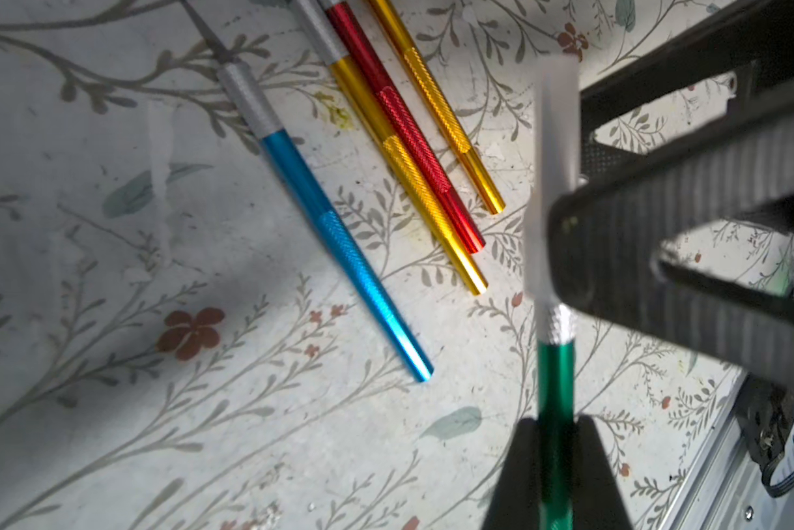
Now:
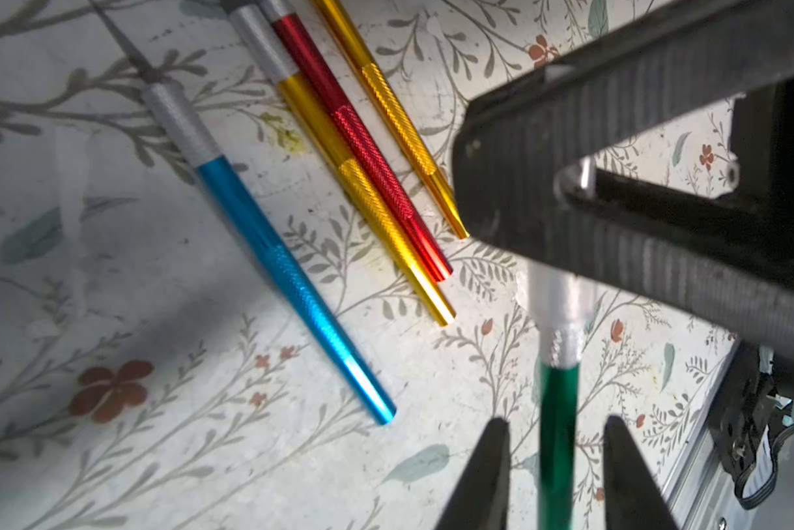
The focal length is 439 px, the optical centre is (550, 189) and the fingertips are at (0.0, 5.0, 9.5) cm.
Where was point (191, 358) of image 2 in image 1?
[256, 309]
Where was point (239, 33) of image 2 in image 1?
[297, 19]
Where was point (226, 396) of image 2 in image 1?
[285, 346]
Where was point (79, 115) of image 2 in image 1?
[165, 91]
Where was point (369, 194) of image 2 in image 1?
[410, 168]
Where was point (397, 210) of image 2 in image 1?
[434, 185]
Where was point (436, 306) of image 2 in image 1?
[470, 276]
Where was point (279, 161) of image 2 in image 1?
[330, 136]
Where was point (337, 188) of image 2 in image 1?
[382, 162]
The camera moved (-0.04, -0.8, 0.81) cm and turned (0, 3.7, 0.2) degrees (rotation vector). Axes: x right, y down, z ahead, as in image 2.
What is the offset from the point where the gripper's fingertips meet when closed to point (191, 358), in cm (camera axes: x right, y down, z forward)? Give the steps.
In image 1: (256, 309)
Lens distortion: small
Without the rotation = (256, 309) rotated by (0, -3.7, -0.2) degrees = (213, 316)
Parallax in y = 316 - 358 = -42 px
Pixels from centre = 316 - 189 = 127 px
Depth = (focal length · move down - pixels from centre · move ahead) / parallax = (439 · (-0.8) - 127 · 0.81) / (-42) = (-351.2 - 102.87) / (-42) = -454.07 / (-42) = 10.8 cm
Right of the camera ≈ -8.9 cm
Down from the camera ≈ 3.9 cm
From the fingertips = (right, down, depth) - fingertips = (-8.9, 3.9, 10.8) - (0.0, 5.0, 9.5) = (-8.9, -1.1, 1.3) cm
Is that point where the fingertips would close? no
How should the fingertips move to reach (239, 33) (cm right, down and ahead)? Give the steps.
In image 1: (297, 19)
Lens distortion: small, but non-square pixels can throw off triangulation
Estimated depth ≈ 12.1 cm
Right of the camera ≈ -8.6 cm
Down from the camera ≈ -4.0 cm
From the fingertips = (right, down, depth) - fingertips = (-8.6, -4.0, 12.1) - (0.0, 5.0, 9.5) = (-8.6, -9.0, 2.6) cm
Is that point where the fingertips would close? no
